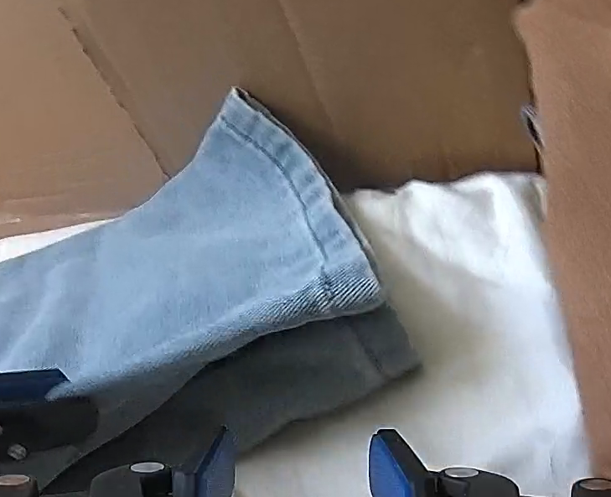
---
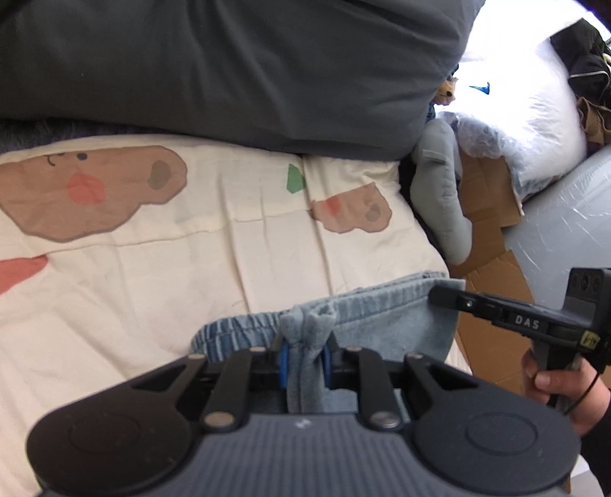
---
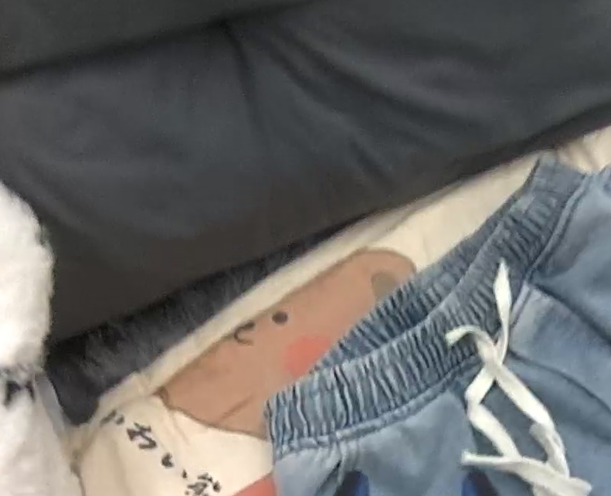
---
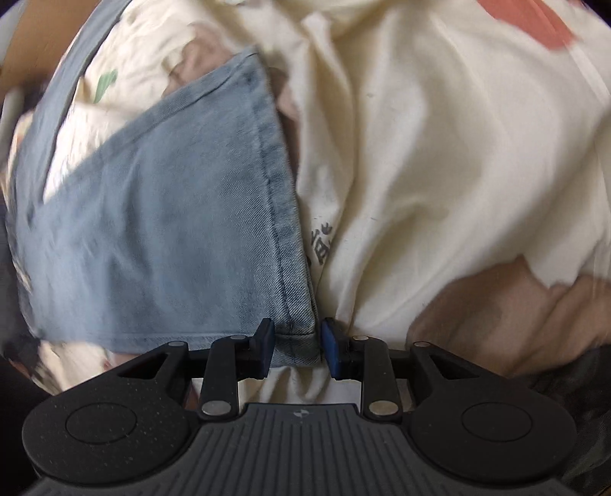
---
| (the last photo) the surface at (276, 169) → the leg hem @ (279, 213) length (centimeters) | 2.6 |
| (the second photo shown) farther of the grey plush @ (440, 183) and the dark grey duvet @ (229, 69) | grey plush |
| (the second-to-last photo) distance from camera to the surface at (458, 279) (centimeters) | 42.2 |
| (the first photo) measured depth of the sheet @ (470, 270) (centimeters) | 26.3 |
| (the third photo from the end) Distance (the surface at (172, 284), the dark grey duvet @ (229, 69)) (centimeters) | 21.8 |
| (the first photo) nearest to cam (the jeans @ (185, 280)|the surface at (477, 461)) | surface at (477, 461) |
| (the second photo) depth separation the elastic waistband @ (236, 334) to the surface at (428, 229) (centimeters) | 33.3 |
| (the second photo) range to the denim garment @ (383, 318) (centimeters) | 20.1 |
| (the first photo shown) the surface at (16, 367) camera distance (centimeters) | 30.0 |
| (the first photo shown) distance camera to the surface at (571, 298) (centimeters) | 11.5 |
